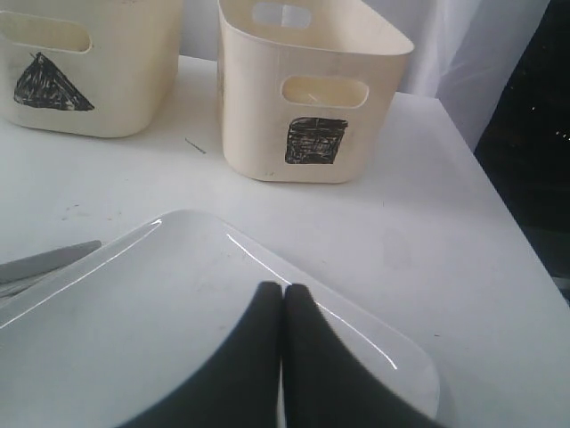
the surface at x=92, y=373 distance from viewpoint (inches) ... 9.8
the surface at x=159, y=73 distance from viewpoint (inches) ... 18.2
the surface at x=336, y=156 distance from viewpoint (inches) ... 16.3
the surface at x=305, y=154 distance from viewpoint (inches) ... 16.0
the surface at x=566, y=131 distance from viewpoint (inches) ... 43.6
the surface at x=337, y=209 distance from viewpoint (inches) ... 16.3
